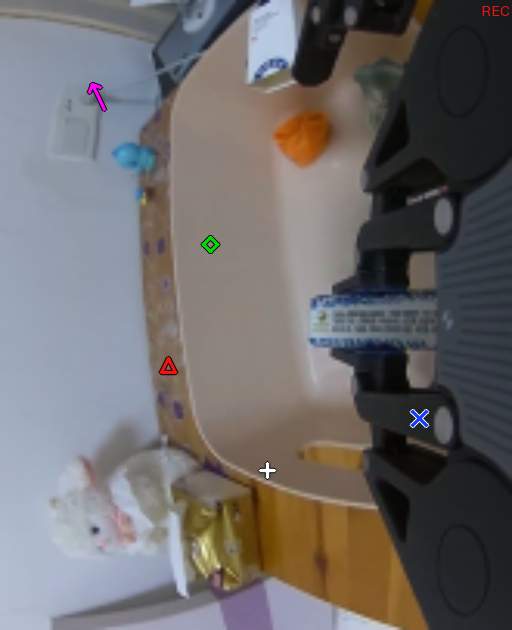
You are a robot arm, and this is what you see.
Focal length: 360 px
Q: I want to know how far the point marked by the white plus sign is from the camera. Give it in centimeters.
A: 20 cm
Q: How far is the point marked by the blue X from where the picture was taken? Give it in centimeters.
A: 7 cm
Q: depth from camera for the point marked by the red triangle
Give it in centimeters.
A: 53 cm
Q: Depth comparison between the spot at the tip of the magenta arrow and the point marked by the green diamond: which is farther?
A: The spot at the tip of the magenta arrow
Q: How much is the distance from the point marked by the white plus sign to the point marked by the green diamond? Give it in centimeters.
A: 17 cm
